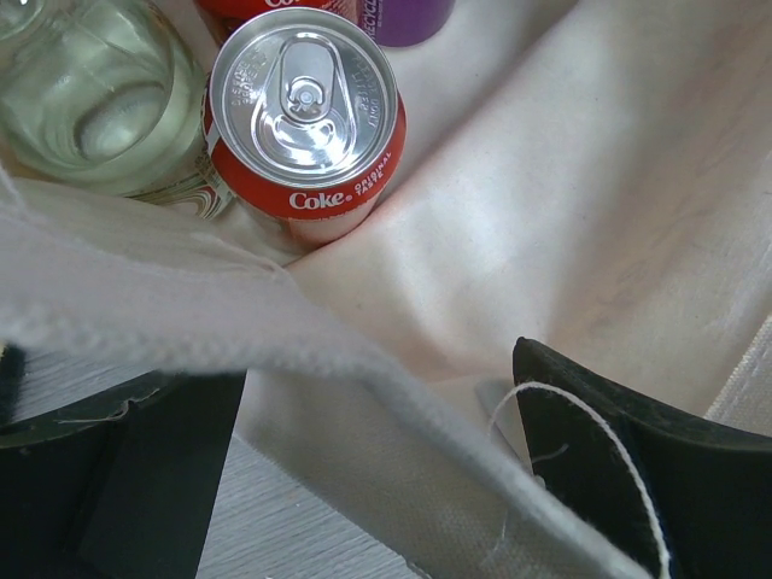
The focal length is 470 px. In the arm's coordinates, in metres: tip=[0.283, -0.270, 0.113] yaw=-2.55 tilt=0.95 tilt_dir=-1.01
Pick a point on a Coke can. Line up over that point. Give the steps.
Coke can: at (304, 111)
Going straight down, the gripper lands at: (373, 337)
Offset right in the picture ≈ -0.023 m
Offset up in the picture ≈ 0.068 m
Picture right, in the arm's axes = (cos(yaw), sin(yaw)) = (cos(-2.55), sin(-2.55)) = (-0.830, -0.558)
Picture up, in the arm's axes = (-sin(yaw), cos(yaw)) = (0.558, -0.830)
Move = offset right × picture right + offset up × picture up = -0.023 × (-0.830, -0.558) + 0.068 × (0.558, -0.830) = (0.057, -0.044) m
New position = tip + move = (0.283, -0.270) + (0.057, -0.044) = (0.340, -0.314) m
Length of the move = √(0.057² + (-0.044)²) = 0.072 m
Lined up before the move (within 0.02 m)? 0.072 ≥ 0.02, so no
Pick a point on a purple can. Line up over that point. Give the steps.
Purple can: at (395, 23)
Going straight down, the gripper lands at: (373, 337)
Offset right in the picture ≈ 0.008 m
Offset up in the picture ≈ 0.150 m
Picture right, in the arm's axes = (cos(yaw), sin(yaw)) = (cos(-2.55), sin(-2.55)) = (-0.830, -0.558)
Picture up, in the arm's axes = (-sin(yaw), cos(yaw)) = (0.558, -0.830)
Move = offset right × picture right + offset up × picture up = 0.008 × (-0.830, -0.558) + 0.150 × (0.558, -0.830) = (0.077, -0.129) m
New position = tip + move = (0.283, -0.270) + (0.077, -0.129) = (0.360, -0.399) m
Length of the move = √(0.077² + (-0.129)²) = 0.150 m
Lined up before the move (within 0.02 m)? 0.150 ≥ 0.02, so no
